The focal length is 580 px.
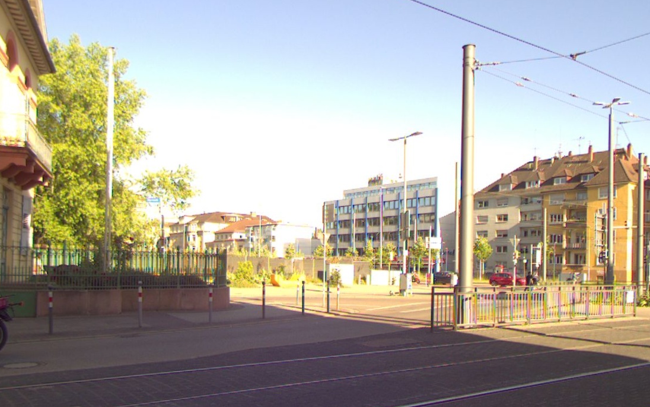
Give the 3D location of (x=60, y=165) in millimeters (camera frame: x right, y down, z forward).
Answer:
(-24535, -3364, 53561)

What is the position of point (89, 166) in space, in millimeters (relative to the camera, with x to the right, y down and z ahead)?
(-22494, -3406, 55149)

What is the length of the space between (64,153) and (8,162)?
3597 cm

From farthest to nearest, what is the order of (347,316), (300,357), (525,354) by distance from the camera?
(347,316) > (525,354) > (300,357)

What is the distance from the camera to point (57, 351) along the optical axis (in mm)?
9034

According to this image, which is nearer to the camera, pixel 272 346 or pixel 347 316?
pixel 272 346

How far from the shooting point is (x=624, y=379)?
728cm

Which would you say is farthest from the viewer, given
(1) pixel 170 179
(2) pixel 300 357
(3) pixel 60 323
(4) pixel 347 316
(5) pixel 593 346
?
(1) pixel 170 179

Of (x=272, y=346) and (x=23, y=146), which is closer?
(x=272, y=346)

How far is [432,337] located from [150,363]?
18.5 ft

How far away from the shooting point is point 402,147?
1354 inches

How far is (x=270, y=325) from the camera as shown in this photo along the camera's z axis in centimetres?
1343

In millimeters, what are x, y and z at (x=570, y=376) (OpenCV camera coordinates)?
(3164, 2148, 7530)

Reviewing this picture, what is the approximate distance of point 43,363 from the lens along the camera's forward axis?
25.5 feet

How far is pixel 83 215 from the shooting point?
5509 centimetres

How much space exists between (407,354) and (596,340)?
15.1 feet

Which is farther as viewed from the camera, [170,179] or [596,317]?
[170,179]

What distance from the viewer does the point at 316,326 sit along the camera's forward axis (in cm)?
1330

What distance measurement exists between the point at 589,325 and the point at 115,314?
38.3 feet

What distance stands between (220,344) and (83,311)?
22.2 feet

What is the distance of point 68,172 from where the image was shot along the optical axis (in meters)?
49.9

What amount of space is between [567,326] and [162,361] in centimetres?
1000

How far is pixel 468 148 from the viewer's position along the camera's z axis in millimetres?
14172
